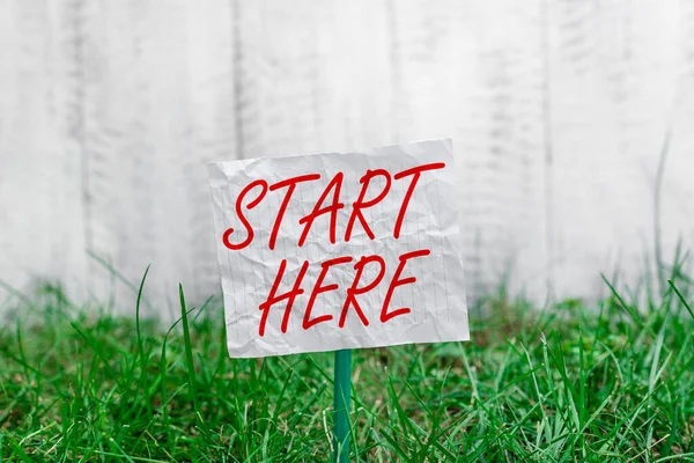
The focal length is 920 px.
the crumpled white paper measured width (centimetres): 11.5
